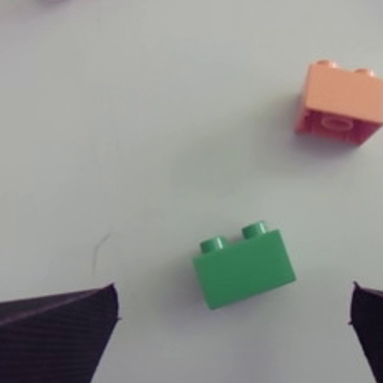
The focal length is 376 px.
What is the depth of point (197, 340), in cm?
15.2
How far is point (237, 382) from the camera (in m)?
0.15
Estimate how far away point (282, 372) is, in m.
0.15
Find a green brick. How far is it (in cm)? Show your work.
Location: (247, 266)
Endpoints: (197, 279), (286, 248)
Size in the image = √((286 - 197)² + (279 - 248)²) = 94 px
Real size ≈ 3.2 cm
Depth = focal length × real size / size in the image = 376 × 3.2 / 94 = 12.8 cm
